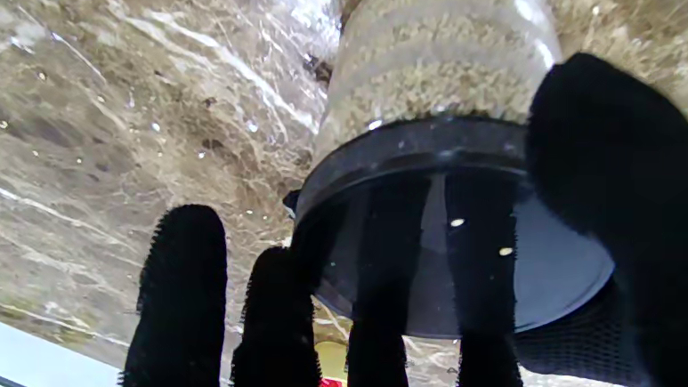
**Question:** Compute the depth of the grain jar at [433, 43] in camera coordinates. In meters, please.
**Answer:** 0.134 meters.

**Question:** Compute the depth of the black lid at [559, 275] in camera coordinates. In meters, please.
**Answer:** 0.131 meters.

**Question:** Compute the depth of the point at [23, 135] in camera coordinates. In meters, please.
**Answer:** 0.259 meters.

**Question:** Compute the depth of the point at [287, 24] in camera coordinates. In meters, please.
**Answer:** 0.188 meters.

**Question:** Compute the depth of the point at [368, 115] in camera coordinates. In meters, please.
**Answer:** 0.128 meters.

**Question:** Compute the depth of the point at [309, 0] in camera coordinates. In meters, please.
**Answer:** 0.179 meters.

